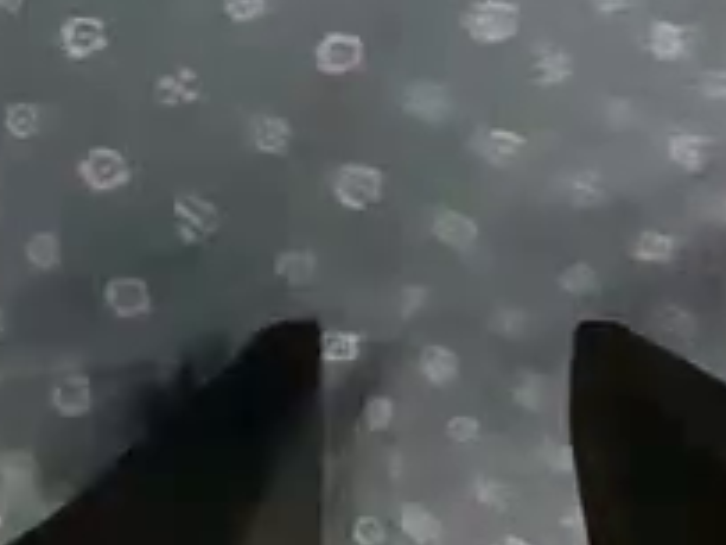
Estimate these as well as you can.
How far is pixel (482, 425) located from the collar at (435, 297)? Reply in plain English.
Around 15 millimeters.

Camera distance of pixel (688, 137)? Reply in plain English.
118 millimeters, roughly.

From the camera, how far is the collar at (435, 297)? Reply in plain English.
Around 122 millimeters.

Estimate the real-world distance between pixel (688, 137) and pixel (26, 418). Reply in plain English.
It comes to 75 millimeters.

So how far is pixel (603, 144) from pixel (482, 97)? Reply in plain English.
approx 14 millimeters

